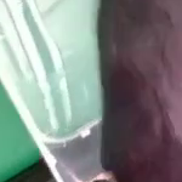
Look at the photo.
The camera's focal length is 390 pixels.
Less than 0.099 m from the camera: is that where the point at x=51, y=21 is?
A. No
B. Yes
A.
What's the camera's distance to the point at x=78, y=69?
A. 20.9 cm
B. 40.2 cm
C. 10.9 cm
A.
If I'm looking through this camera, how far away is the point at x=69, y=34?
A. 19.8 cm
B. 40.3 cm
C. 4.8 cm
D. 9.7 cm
A.
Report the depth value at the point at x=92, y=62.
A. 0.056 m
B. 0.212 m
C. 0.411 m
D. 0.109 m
B.
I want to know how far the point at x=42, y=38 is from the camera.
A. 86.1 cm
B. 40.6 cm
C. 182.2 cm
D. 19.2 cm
D.
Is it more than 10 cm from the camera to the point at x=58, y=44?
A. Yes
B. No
A.
